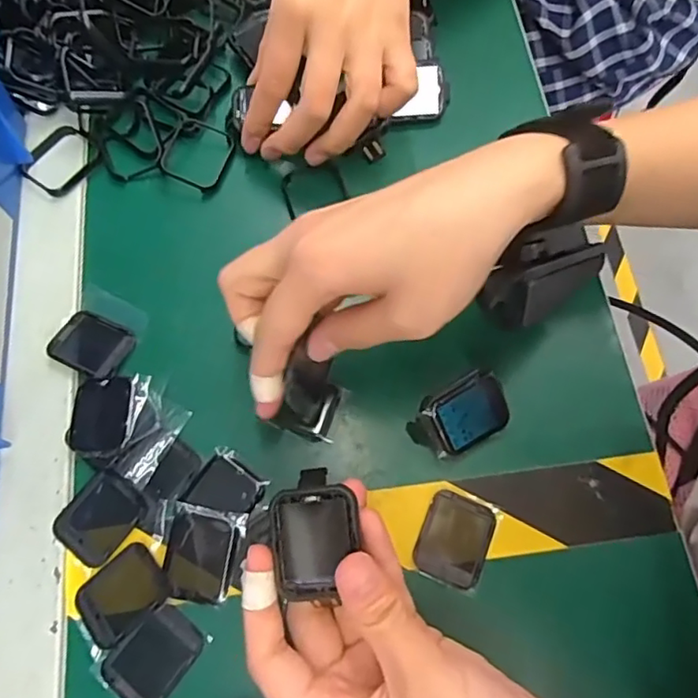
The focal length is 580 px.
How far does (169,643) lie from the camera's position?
267 mm

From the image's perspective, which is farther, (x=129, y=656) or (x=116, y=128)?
(x=116, y=128)

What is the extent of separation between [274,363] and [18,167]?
229 millimetres

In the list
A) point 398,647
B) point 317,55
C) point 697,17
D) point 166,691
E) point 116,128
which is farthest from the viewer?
point 697,17

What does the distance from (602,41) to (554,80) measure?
6.0 cm

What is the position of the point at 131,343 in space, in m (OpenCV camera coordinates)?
(-0.120, -0.003, 0.315)

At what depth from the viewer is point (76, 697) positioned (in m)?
0.261

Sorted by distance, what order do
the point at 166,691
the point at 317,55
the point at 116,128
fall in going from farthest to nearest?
the point at 116,128 → the point at 317,55 → the point at 166,691

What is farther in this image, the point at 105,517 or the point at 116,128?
the point at 116,128

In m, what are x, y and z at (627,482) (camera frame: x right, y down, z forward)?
(0.142, 0.068, 0.300)

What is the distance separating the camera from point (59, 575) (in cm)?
27.7

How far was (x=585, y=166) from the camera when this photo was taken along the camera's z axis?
0.750ft

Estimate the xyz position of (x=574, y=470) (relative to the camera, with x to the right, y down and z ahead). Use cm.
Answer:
(11.6, 6.2, 30.3)

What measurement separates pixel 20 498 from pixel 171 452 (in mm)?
75

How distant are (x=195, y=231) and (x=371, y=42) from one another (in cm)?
14.5

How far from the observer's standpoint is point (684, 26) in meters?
0.612

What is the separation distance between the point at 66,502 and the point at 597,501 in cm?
26.6

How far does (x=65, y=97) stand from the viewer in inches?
13.10

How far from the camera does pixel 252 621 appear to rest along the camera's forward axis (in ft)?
0.751

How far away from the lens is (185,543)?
0.927 feet

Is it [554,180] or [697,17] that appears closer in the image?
[554,180]

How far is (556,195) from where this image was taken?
227mm
